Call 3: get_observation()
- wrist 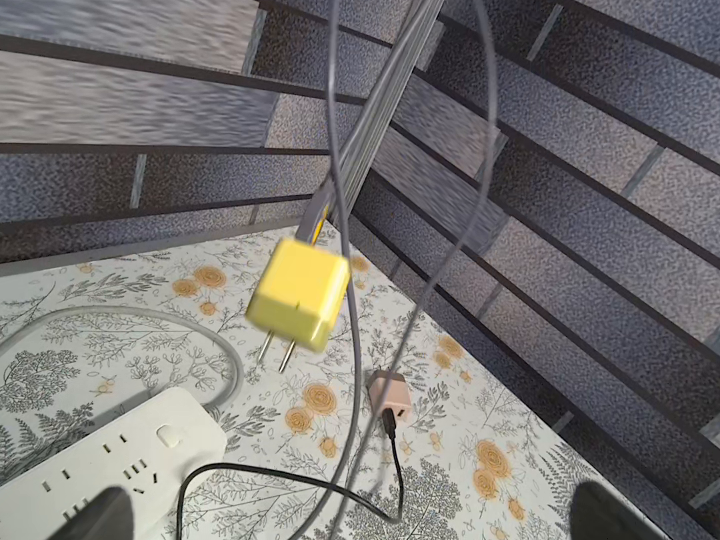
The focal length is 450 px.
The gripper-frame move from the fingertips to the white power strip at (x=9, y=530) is 20.5 cm left, 17.9 cm down and 11.0 cm forward.
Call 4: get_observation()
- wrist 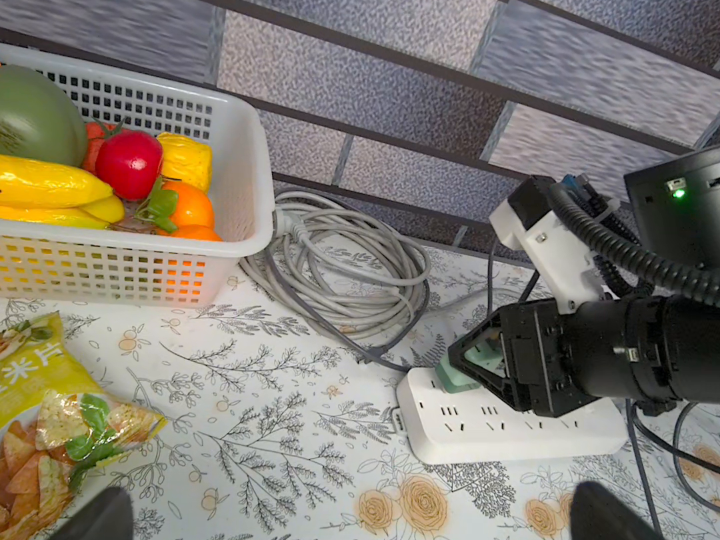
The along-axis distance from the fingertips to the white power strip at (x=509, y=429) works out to 22.2 cm.
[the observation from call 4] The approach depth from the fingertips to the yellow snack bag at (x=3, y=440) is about 12.0 cm.
